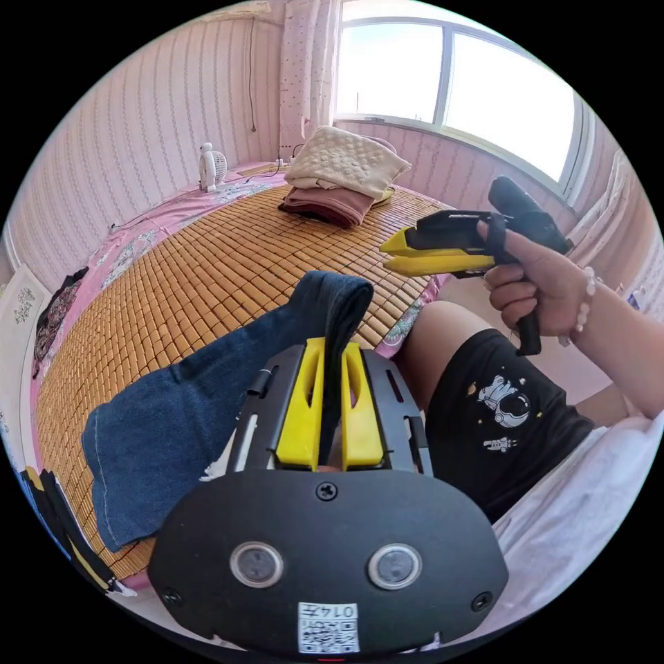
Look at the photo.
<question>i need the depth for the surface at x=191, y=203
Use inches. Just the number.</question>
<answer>27.9</answer>
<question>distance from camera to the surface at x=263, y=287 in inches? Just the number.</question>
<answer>14.2</answer>
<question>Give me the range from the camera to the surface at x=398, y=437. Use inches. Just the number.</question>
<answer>2.6</answer>
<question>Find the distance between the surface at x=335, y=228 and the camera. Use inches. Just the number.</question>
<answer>19.2</answer>
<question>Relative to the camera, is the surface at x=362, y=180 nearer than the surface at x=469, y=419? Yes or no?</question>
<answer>no</answer>
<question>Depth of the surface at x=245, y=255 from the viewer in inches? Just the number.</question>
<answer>16.7</answer>
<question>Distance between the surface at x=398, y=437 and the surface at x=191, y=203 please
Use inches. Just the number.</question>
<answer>49.5</answer>
